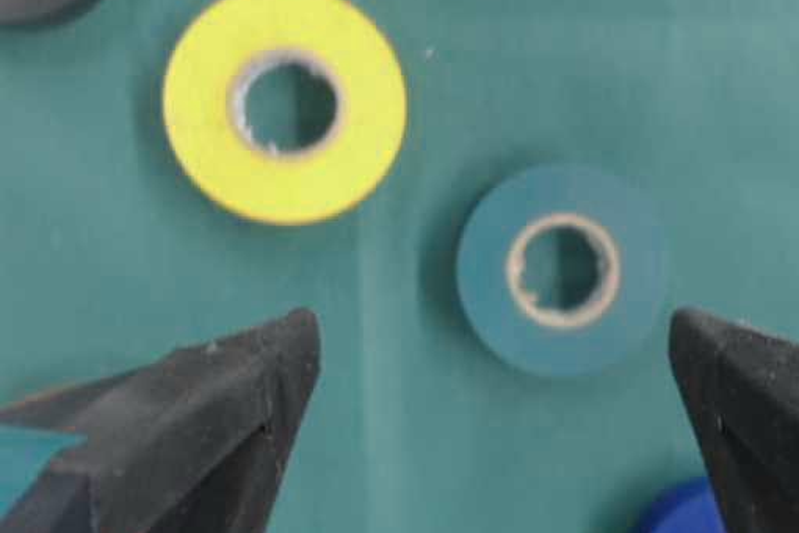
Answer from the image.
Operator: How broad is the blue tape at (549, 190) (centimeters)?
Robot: approx. 7.1cm
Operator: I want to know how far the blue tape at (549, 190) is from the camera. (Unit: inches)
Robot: approx. 13.2in
